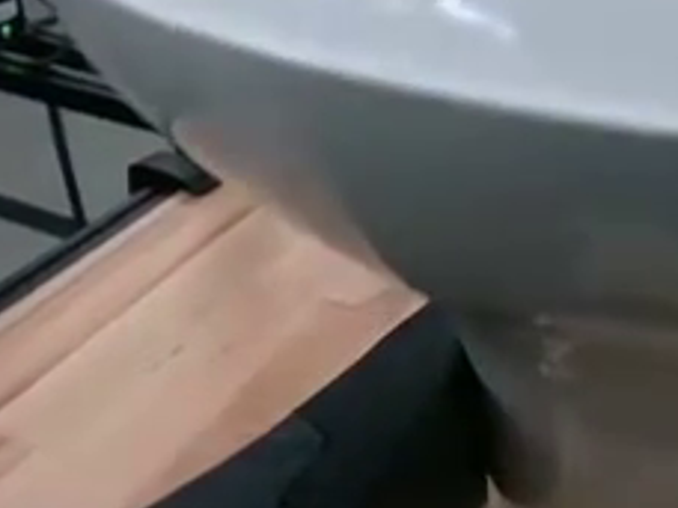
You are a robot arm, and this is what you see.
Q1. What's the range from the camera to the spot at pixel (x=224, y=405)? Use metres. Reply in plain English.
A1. The distance from the camera to the spot at pixel (x=224, y=405) is 0.511 m.

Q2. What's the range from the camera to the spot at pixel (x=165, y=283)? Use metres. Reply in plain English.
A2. The distance from the camera to the spot at pixel (x=165, y=283) is 0.603 m.

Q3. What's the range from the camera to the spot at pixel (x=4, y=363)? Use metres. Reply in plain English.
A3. The distance from the camera to the spot at pixel (x=4, y=363) is 0.540 m.

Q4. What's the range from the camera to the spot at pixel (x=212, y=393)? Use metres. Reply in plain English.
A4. The distance from the camera to the spot at pixel (x=212, y=393) is 0.517 m.

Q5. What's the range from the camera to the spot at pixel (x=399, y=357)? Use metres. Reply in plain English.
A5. The distance from the camera to the spot at pixel (x=399, y=357) is 0.086 m.

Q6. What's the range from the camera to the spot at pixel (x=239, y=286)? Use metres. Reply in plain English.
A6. The distance from the camera to the spot at pixel (x=239, y=286) is 0.600 m.

